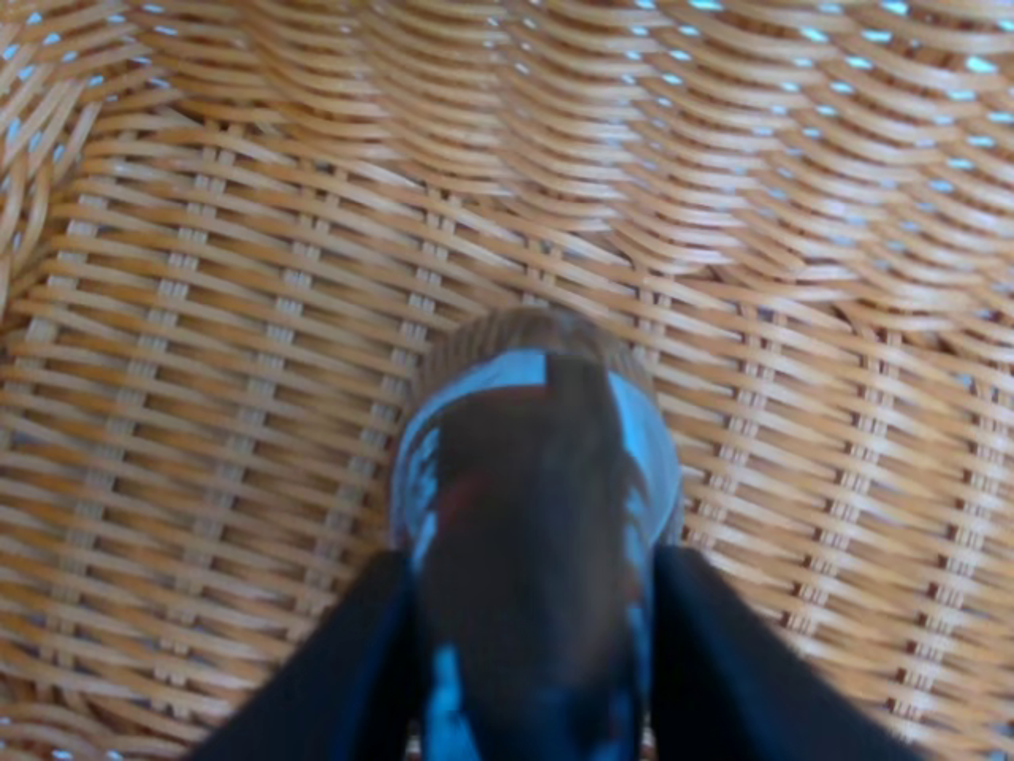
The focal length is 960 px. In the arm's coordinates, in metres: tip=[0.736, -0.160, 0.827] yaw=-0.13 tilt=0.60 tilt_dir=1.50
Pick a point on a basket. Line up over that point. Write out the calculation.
Basket: at (262, 197)
Spot straight below the gripper: (524, 607)
Error right in the picture ≈ -0.052 m
Error up in the picture ≈ 0.079 m
Picture right, in the arm's axes = (cos(yaw), sin(yaw)) = (cos(-0.13), sin(-0.13)) = (0.992, -0.130)
Picture up, in the arm's axes = (-sin(yaw), cos(yaw)) = (0.130, 0.992)
Move = error right · picture right + error up · picture up = -0.052 · (0.992, -0.130) + 0.079 · (0.130, 0.992) = (-0.041, 0.085) m
New position = tip + move = (0.736, -0.160) + (-0.041, 0.085) = (0.695, -0.075) m
Length of the move = √((-0.041)² + 0.085²) = 0.094 m
Already lined up (within 0.02 m)? 0.094 ≥ 0.02, so no
